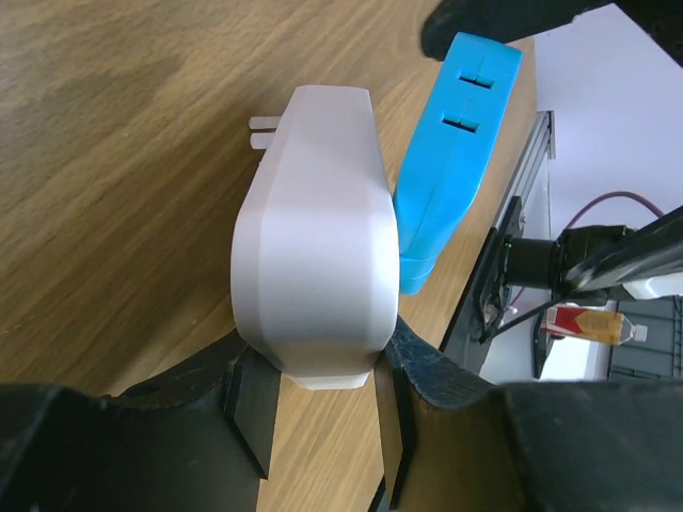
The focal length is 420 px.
Range to the surface at (399, 243)?
1. 6.9 inches
2. 13.0 inches
3. 24.2 inches
4. 3.7 inches

4

How far away does the surface at (4, 349) sit from the point where this was shot?
1. 6.9 inches
2. 4.5 inches

2

I need to know: is the surface at (394, 302) over 1.5 inches from the camera?
1. No
2. Yes

2

Judge whether the surface at (278, 316) lies more than 6.5 inches away from the camera.
1. Yes
2. No

2

